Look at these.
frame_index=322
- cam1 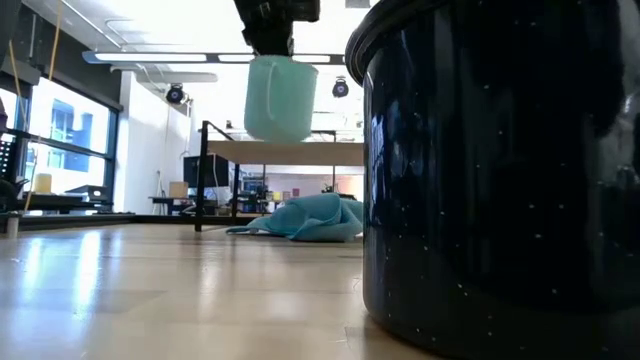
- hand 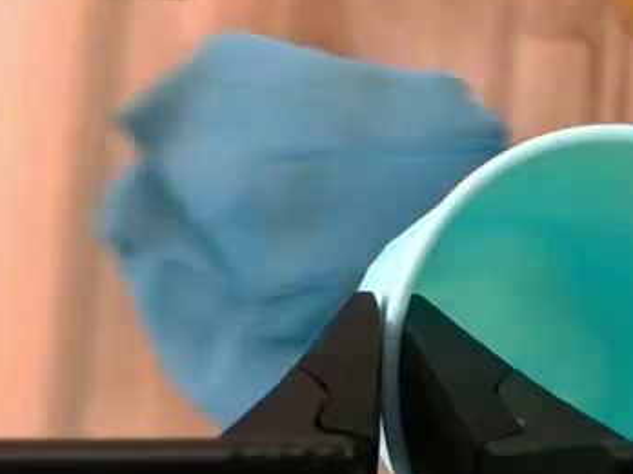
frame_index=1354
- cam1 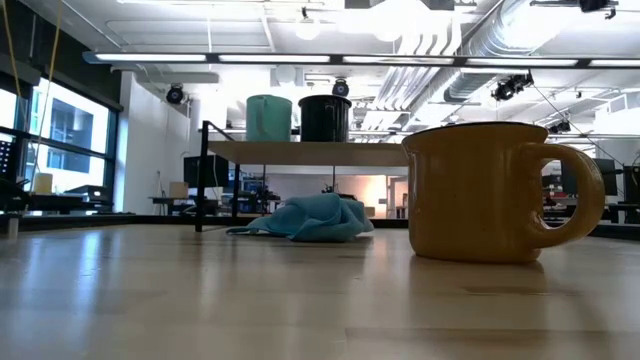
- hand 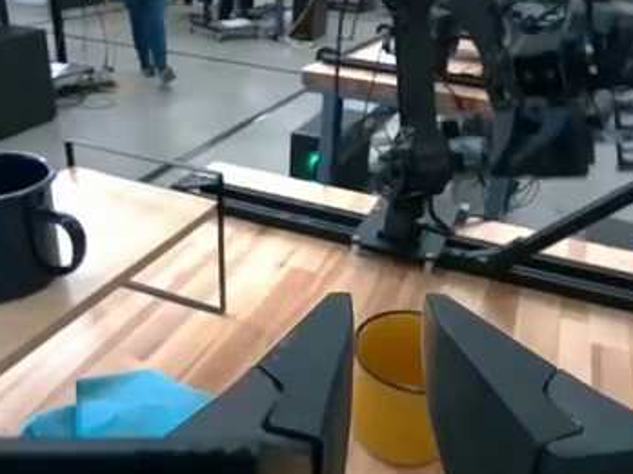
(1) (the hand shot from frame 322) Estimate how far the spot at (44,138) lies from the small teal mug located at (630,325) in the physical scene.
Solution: Somewhere around 31.0 centimetres.
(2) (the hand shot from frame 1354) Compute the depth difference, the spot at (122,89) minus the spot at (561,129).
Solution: The spot at (122,89) sits 380.1 centimetres further back.
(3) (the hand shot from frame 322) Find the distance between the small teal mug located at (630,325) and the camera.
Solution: Roughly 13.8 centimetres.
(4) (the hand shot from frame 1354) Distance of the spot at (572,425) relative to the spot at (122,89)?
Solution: 462.4 centimetres
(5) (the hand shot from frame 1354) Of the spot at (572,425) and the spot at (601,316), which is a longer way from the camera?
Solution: The spot at (601,316) lies farther out.
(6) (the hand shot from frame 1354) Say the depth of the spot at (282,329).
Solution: Maybe 68.9 centimetres.
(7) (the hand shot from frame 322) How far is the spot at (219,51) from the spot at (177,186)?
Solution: About 7.3 centimetres apart.
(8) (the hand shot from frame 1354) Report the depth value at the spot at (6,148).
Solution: 337.6 centimetres or so.
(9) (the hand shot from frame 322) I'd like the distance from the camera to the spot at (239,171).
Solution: About 28.3 centimetres.
